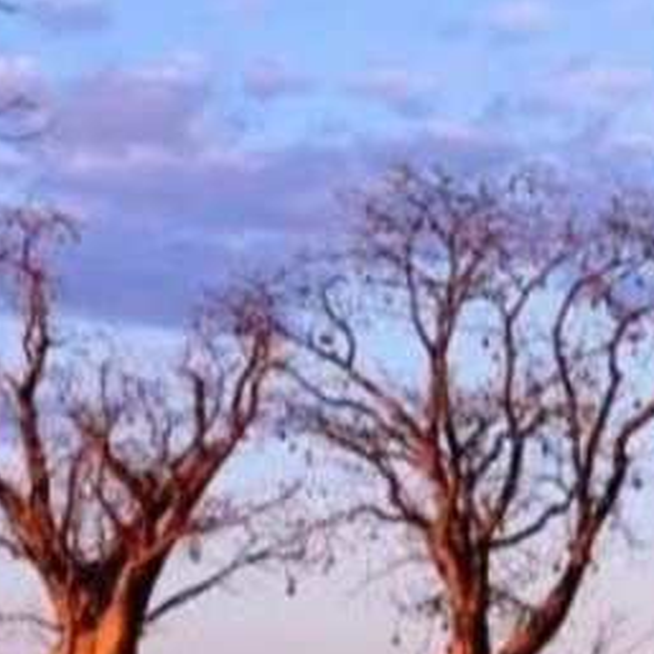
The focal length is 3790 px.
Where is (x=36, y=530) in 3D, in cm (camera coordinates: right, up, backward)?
(-297, -208, -3890)

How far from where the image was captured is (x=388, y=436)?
114 ft

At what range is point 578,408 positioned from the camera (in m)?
34.3

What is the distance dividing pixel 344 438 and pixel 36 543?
5.27m

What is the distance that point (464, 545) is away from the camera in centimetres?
3415

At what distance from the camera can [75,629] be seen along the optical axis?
129ft

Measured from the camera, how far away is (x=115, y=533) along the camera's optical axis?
1567 inches

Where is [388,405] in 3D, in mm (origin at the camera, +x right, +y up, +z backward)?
(558, -721, -34679)

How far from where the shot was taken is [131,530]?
3963 cm

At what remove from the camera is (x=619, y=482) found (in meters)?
34.2

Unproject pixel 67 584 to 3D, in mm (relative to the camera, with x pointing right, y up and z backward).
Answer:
(-2691, -2665, -39390)

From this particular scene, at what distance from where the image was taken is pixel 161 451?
1577 inches

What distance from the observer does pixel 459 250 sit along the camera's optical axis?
34.9 meters
